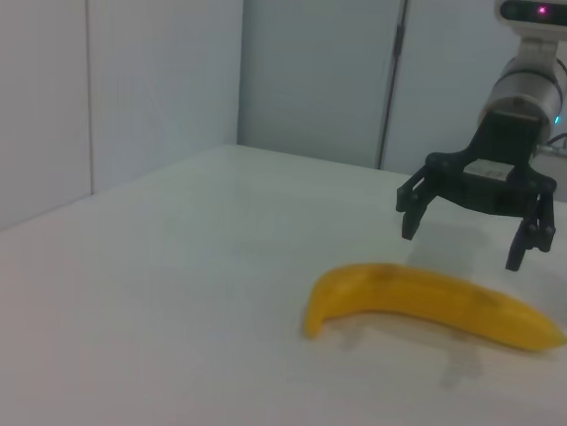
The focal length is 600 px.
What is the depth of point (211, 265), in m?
0.546
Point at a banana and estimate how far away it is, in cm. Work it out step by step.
Pixel: (428, 303)
Edges: (309, 298), (541, 312)
Size in pixels = sqrt((541 - 309)^2 + (312 - 298)^2) = 232 px
True size: about 17.1 cm
Depth = focal length * true size / size in pixels = 600 * 17.1 / 232 = 44.2 cm
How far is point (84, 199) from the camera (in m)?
0.687
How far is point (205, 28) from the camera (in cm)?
85.2
